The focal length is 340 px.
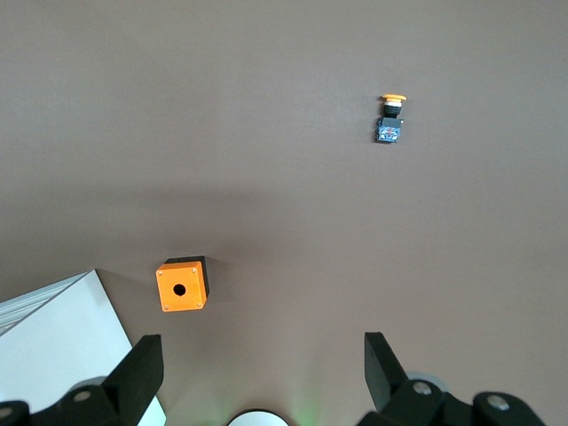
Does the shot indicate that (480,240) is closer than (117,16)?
No

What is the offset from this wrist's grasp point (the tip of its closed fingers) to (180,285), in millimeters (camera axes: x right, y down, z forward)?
(-173, 63, 431)

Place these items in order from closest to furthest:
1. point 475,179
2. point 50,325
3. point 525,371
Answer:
point 50,325
point 475,179
point 525,371

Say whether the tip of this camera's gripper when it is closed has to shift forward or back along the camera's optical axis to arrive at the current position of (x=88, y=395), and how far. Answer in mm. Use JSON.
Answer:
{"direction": "back", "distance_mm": 60}

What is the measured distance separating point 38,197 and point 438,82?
0.74 meters

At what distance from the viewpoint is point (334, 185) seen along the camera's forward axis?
2.032 ft

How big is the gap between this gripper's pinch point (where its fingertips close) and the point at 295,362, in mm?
582

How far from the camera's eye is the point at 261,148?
605 millimetres

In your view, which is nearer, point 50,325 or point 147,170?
point 50,325

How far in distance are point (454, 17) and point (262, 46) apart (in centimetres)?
32.2

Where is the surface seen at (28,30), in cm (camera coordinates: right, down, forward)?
(-42.3, -30.2, 56.0)

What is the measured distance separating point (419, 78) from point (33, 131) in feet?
2.21

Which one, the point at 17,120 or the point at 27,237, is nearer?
the point at 17,120

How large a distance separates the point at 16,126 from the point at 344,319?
2.268 feet

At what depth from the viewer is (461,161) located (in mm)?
612

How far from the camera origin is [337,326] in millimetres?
677

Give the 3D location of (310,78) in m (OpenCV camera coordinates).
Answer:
(0.041, -0.231, 0.581)

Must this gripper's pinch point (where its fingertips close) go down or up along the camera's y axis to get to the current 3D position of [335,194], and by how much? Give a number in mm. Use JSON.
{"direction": "up", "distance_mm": 95}

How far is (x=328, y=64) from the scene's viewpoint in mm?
577

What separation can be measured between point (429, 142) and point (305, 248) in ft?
0.96

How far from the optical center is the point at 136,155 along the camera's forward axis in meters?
0.60

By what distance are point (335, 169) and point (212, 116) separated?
9.16 inches

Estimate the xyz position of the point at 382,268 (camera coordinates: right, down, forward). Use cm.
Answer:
(18.4, 10.3, 65.3)

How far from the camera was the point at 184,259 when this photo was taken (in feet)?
2.10

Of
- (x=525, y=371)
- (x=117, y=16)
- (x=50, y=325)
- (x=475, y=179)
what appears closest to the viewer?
(x=50, y=325)

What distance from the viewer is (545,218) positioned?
634 mm

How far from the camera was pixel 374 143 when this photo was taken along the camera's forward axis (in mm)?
605
